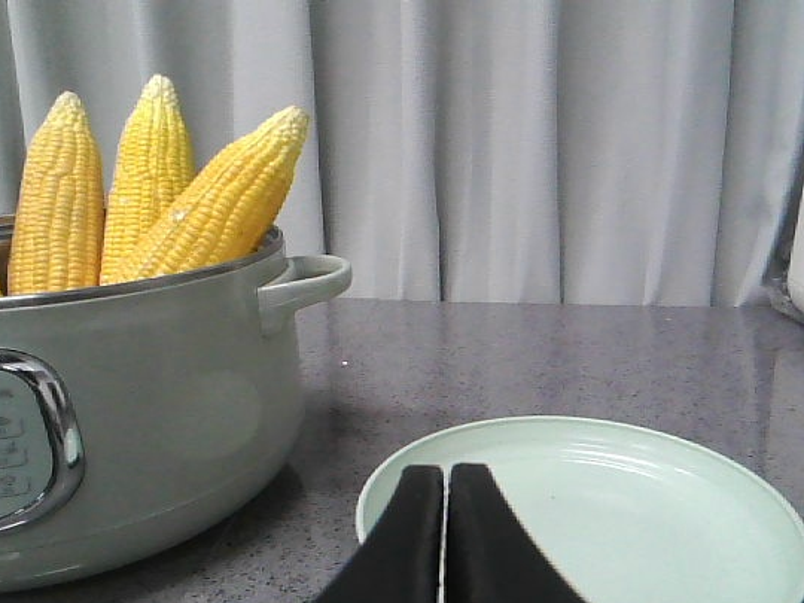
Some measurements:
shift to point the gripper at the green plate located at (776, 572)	13.5 centimetres to the right, then 12.7 centimetres down
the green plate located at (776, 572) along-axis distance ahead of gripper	14.6 centimetres
